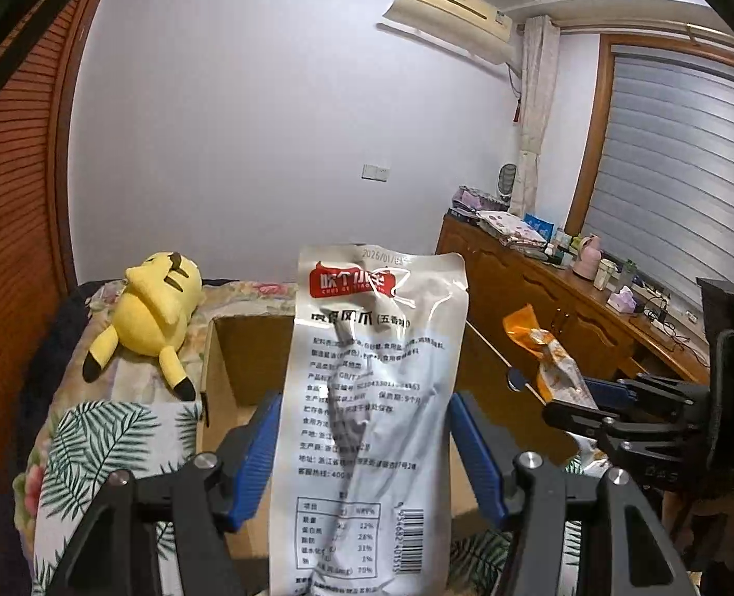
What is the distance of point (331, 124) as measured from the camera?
5.573 ft

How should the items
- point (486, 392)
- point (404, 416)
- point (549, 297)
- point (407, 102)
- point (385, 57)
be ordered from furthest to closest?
point (407, 102) → point (385, 57) → point (549, 297) → point (486, 392) → point (404, 416)

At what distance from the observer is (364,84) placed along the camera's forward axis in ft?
5.339

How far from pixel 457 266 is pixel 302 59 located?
6.306ft

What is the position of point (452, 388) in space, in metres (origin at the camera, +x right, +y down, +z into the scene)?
(0.033, 0.034, 0.115)

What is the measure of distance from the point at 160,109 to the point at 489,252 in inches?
83.93

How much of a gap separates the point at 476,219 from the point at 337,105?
113.2 cm

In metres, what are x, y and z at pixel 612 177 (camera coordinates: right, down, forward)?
(1.462, -0.749, 1.393)

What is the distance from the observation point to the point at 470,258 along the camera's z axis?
2001 millimetres

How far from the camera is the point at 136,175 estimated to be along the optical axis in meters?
1.402

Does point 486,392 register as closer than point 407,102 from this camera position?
Yes

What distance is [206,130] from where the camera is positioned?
145.8cm

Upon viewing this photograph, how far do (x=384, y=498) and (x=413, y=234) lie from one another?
89.09 inches

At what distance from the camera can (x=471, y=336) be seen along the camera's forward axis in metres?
0.386

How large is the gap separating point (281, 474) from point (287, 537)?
0.072ft

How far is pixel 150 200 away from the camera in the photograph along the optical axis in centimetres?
150.9

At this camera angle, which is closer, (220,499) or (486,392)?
(220,499)

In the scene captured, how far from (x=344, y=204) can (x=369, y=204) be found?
0.166m

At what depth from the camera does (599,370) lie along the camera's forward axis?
1120mm

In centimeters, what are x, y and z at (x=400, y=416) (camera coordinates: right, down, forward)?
(1.1, 4.0, 10.2)

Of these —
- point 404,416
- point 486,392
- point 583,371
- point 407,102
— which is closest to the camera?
point 404,416

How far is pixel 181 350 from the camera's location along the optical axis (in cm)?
79.9

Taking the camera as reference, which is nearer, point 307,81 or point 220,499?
point 220,499
